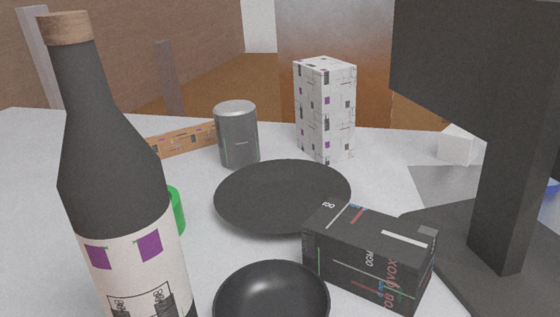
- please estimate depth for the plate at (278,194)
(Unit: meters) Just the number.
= 0.581
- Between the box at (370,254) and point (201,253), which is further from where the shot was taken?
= point (201,253)
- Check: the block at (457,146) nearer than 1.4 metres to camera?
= Yes
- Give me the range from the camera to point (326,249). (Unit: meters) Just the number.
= 0.399
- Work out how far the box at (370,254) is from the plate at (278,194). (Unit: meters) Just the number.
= 0.237
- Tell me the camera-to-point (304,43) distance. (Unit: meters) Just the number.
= 1.768
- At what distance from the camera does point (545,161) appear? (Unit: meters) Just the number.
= 0.337
